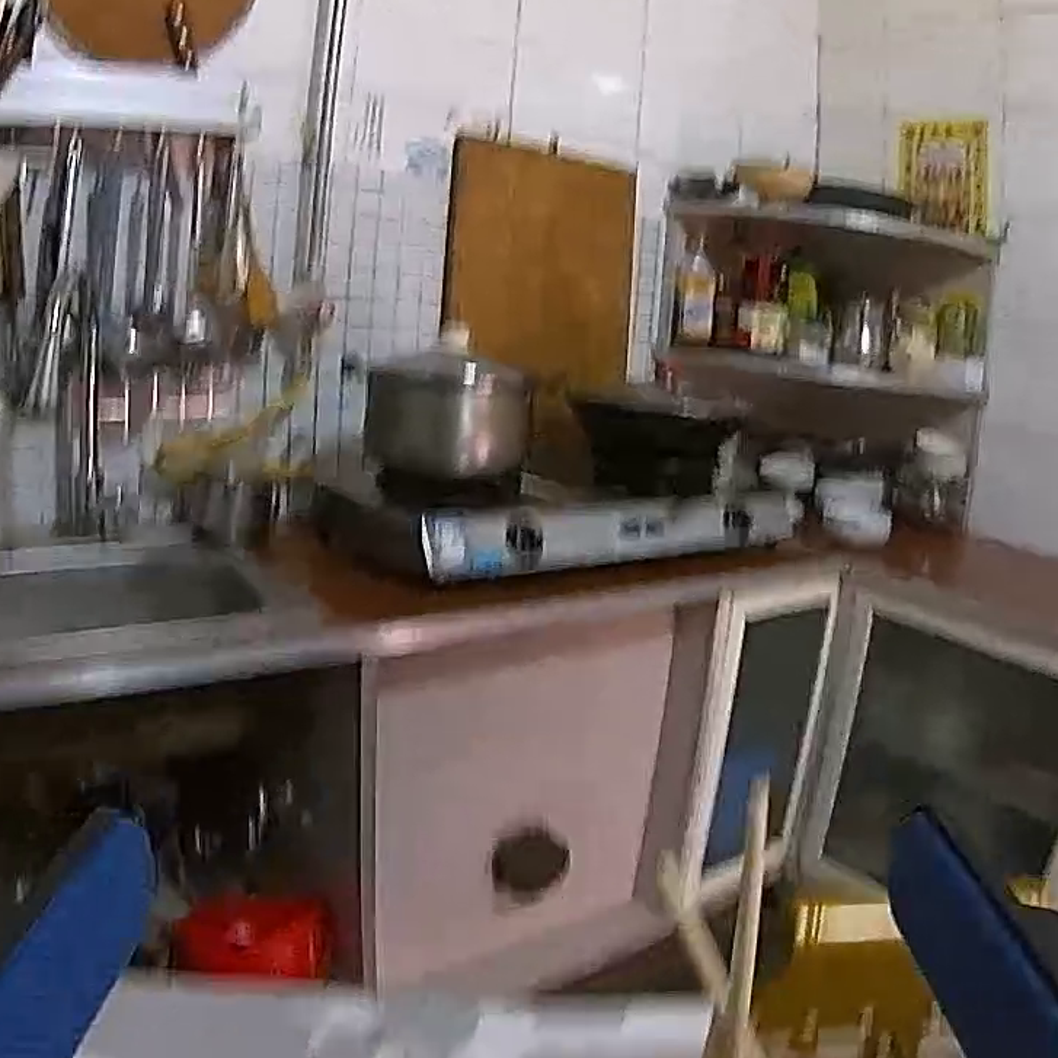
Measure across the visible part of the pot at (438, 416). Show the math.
Real size ≈ 22.6 cm
Opposite edges: (367, 399), (528, 410)
Size in pixels = √((528 - 367)² + (410 - 399)²) = 161 px
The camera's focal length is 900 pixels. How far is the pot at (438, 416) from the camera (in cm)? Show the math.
Depth = focal length × real size / size in pixels = 900 × 22.6 / 161 = 126.3 cm
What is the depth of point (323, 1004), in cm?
41.1
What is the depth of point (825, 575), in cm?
148.1
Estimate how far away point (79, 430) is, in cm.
121.1
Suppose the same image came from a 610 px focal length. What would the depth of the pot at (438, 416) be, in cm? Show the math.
Depth = focal length × real size / size in pixels = 610 × 22.6 / 161 = 85.6 cm
